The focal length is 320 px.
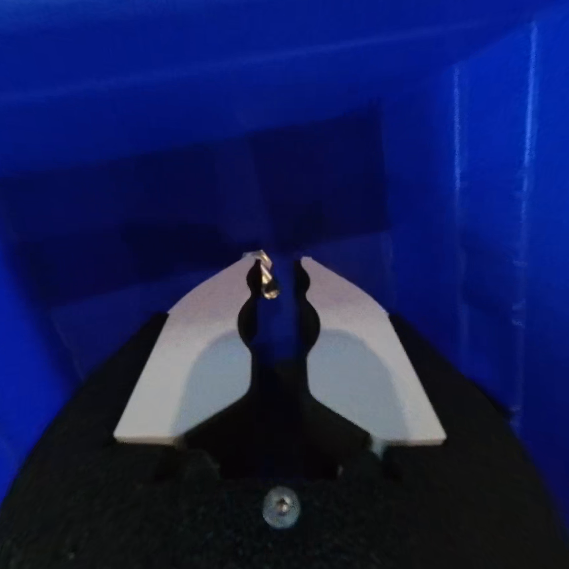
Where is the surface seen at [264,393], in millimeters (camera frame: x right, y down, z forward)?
(-13, 66, 193)

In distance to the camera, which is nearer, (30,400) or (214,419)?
(214,419)

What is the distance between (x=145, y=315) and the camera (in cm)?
17.1

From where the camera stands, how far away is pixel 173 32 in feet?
0.204

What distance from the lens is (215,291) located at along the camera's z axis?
104 millimetres

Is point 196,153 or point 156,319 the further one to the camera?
point 196,153

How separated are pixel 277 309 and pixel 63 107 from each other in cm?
12.8

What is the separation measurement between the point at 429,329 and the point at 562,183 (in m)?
0.096

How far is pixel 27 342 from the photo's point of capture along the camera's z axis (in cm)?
14.5

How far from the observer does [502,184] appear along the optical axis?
0.112 metres

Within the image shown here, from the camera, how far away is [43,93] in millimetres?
75

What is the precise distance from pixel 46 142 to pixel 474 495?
15.2 cm

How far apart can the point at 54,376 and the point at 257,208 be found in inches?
5.19

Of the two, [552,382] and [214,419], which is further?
[552,382]

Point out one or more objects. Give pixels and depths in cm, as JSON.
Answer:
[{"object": "blue plastic bin", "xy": [268, 46], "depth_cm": 7.5}]

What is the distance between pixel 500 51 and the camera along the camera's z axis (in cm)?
10.0

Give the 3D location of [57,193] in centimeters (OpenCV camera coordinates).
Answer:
(-10.5, -4.2, 14.6)

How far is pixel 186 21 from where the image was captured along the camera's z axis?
60mm
